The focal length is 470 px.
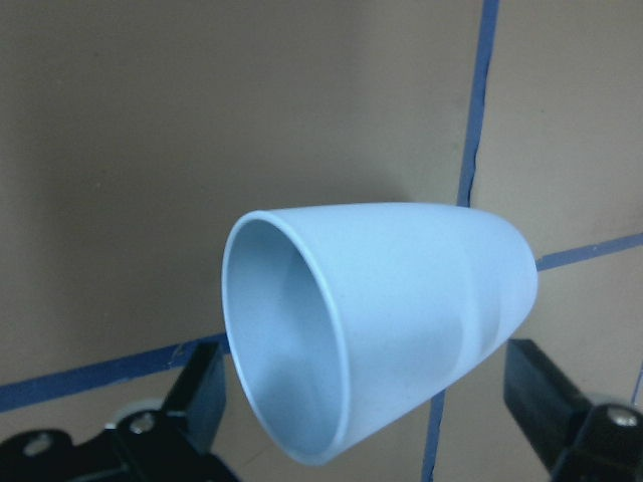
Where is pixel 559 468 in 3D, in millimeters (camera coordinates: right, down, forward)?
(39, 39, 79)

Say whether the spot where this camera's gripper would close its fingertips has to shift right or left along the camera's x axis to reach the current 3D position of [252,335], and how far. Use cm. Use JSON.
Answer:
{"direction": "left", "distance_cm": 4.0}

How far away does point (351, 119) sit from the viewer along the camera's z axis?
0.621 feet

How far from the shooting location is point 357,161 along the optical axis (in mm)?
196

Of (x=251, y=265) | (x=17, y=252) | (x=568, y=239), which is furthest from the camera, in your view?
(x=568, y=239)

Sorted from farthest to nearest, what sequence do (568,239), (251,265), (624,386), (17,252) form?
1. (624,386)
2. (568,239)
3. (251,265)
4. (17,252)

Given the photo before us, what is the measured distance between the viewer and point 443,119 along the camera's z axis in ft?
0.698

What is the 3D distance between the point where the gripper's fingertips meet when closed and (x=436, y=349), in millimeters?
29

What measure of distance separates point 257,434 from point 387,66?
0.170 meters

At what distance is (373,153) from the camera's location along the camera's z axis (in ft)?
0.653

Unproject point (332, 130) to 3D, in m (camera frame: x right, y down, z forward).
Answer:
(0.001, -0.043, 0.186)

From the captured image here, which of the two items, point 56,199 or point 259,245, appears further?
point 259,245

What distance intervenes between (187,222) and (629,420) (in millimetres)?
141

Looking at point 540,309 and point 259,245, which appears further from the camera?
point 540,309

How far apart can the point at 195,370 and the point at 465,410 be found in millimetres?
214

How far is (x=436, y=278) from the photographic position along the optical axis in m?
0.143

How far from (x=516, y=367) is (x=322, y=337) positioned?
7.4 cm

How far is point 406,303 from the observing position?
0.438ft

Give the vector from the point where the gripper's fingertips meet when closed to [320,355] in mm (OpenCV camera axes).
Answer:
(-15, 6, 21)

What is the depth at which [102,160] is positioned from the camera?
0.488ft

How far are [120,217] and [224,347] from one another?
68mm

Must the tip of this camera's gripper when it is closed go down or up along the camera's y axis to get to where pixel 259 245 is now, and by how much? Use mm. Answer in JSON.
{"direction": "up", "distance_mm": 36}

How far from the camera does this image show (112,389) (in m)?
0.173

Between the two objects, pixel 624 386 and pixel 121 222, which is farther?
pixel 624 386

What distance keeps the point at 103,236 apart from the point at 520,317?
157 millimetres

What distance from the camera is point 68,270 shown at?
153 millimetres

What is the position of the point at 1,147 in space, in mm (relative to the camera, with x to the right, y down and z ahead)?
(-94, -27, 135)
